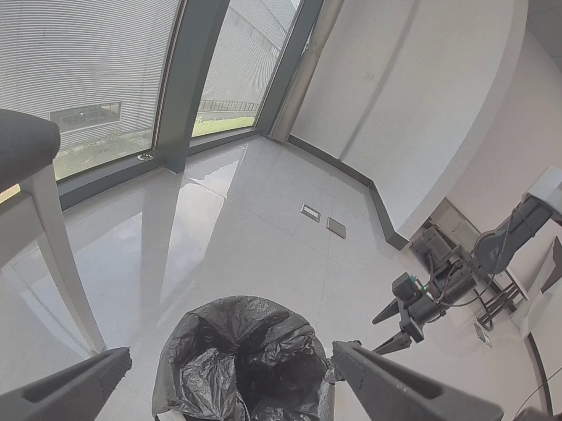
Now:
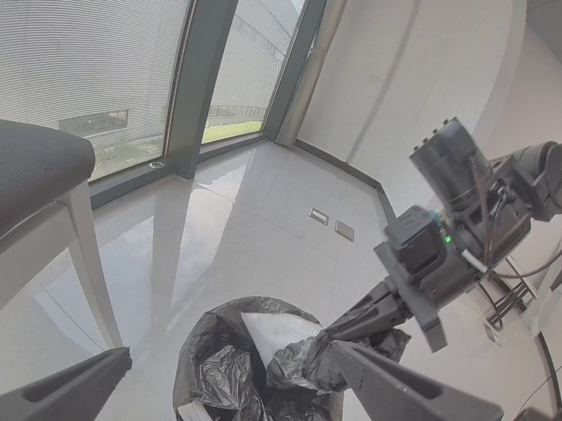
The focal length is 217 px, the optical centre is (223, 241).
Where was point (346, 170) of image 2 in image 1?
[339, 167]
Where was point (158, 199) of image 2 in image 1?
[146, 192]
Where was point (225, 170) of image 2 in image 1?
[217, 165]
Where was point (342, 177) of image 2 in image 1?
[335, 175]
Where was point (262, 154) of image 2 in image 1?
[254, 149]
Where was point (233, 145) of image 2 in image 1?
[225, 139]
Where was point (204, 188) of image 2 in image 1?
[196, 183]
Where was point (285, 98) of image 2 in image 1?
[280, 94]
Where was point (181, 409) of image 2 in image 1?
[161, 416]
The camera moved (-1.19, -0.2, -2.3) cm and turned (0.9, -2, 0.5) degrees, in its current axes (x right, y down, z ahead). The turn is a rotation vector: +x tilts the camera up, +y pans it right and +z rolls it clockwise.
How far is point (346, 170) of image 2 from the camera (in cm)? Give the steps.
Same point in image 1: (339, 167)
Lens distortion: too large to triangulate
Depth: about 214.9 cm
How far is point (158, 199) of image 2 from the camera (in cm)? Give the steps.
Same point in image 1: (146, 192)
Lens distortion: small
Corrected for the turn = (146, 192) rotated by (-0.9, 2, -0.5) degrees = (154, 197)
Parallax in x = 154 - 158 = -4 px, too small to triangulate
Depth: about 87.4 cm
